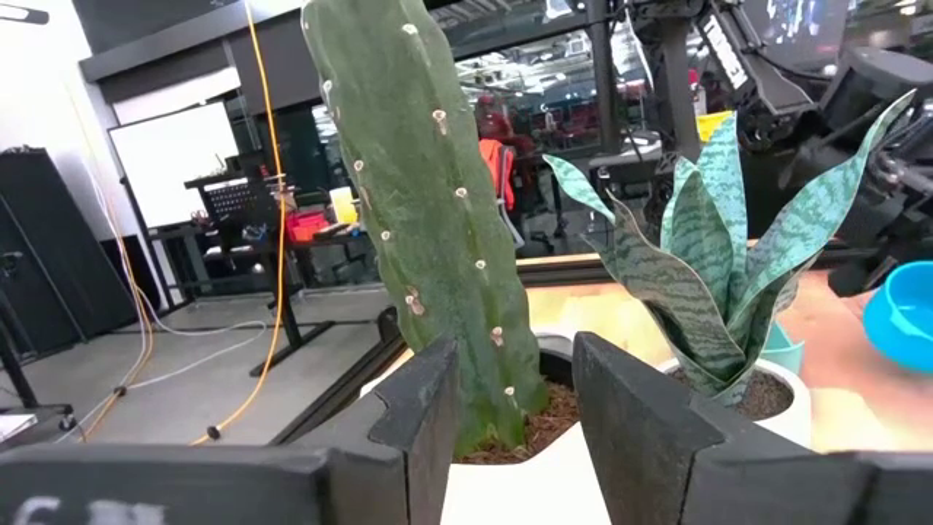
Seen from the wrist camera, the light blue cup at (898, 311) is offset from the fingertips by 34.4 cm right.
The end effector points straight at the cactus at (394, 95) after shifting 4.0 cm left and 5.6 cm up.
